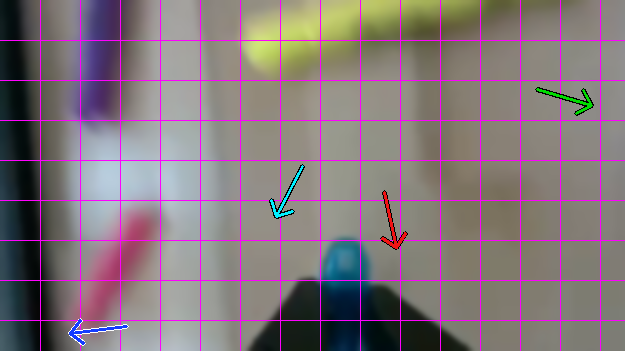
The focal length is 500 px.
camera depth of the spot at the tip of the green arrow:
15.7 centimeters
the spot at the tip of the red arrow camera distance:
18.7 centimeters
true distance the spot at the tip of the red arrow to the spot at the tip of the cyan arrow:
5.5 centimeters
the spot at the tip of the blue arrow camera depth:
28.5 centimeters
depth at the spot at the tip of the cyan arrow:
21.4 centimeters
